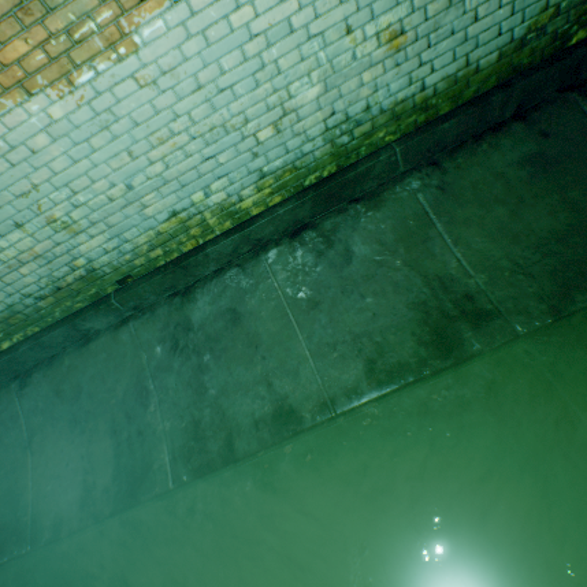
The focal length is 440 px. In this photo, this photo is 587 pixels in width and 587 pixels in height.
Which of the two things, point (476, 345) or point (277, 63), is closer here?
point (277, 63)

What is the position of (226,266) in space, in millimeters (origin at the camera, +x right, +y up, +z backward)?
(-567, 233, -3555)

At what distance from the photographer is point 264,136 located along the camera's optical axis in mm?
2923

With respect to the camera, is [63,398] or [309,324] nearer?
[309,324]

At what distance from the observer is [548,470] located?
2616 mm

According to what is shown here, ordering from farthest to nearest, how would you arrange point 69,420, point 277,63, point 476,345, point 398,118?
1. point 69,420
2. point 398,118
3. point 476,345
4. point 277,63

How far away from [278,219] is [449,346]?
1490 millimetres

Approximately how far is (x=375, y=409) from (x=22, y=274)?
8.96ft

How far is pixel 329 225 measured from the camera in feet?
11.3

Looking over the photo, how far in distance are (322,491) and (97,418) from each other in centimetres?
189

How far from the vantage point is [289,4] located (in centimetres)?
235

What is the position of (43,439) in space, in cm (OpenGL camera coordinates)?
(-212, -123, -356)

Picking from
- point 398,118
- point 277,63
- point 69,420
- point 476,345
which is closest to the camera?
point 277,63

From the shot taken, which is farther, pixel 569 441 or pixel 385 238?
pixel 385 238

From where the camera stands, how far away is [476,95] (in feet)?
10.8

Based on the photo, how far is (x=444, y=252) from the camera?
3282 millimetres

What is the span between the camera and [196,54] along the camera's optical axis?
7.76ft

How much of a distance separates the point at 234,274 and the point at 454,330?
163 cm

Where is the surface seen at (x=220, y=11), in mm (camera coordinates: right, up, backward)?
(-399, 1539, -2250)

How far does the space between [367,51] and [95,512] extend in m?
3.70

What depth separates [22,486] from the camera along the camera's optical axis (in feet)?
11.3

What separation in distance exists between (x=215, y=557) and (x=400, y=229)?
101 inches

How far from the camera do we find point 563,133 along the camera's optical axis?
329cm
